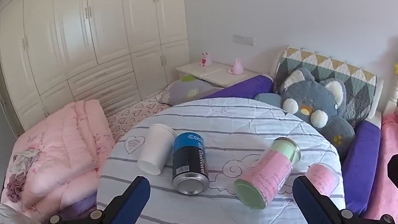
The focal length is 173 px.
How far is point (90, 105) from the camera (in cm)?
115.1
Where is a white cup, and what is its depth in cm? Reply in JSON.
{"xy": [156, 147], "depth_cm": 33.1}
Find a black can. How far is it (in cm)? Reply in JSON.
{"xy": [189, 163], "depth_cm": 28.5}
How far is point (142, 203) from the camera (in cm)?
9.2
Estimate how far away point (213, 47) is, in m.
1.779
